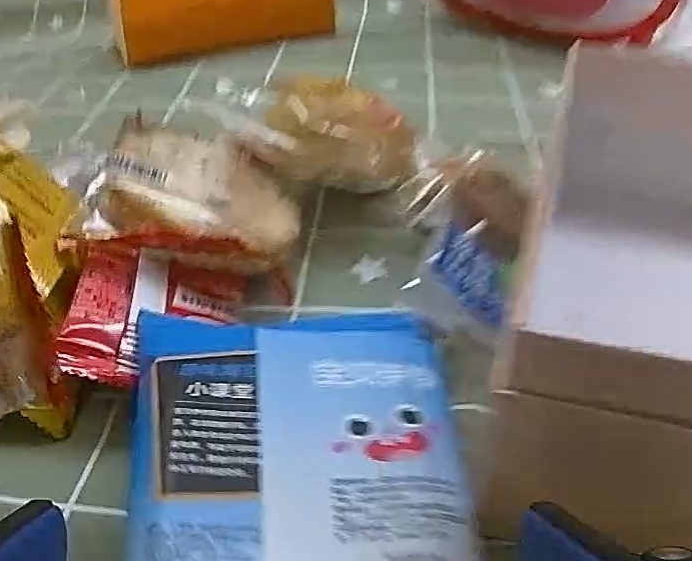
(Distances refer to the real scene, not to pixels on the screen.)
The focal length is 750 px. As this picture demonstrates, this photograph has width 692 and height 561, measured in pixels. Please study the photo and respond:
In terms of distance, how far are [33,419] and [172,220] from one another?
0.082m

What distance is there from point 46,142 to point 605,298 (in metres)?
0.304

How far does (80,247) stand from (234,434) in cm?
9.1

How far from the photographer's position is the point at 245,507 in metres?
0.165

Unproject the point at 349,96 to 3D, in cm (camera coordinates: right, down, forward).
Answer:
(0.2, -7.4, 29.5)

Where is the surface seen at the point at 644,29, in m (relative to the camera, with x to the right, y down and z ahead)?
(0.200, -0.169, 0.452)

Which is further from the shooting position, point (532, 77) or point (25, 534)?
point (532, 77)

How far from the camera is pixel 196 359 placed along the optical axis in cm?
20.4

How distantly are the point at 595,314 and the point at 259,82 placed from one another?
0.896ft

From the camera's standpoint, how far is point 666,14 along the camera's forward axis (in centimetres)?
44.2

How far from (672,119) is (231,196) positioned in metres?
0.188

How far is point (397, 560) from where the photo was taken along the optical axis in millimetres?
156

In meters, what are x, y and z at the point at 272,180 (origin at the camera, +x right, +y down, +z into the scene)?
(-0.028, -0.039, 0.288)

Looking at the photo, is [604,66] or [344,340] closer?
[344,340]

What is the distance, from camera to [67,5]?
1.987 feet

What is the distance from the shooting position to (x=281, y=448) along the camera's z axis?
0.179 m

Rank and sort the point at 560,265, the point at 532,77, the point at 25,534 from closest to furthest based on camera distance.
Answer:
1. the point at 25,534
2. the point at 560,265
3. the point at 532,77

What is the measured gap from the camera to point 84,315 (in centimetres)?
21.6

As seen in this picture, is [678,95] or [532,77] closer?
[678,95]

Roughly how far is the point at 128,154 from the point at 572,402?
0.606ft

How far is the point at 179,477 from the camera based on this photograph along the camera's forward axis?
0.171 metres

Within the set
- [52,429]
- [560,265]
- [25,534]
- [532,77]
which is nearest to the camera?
[25,534]

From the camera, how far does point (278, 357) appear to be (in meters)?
0.205
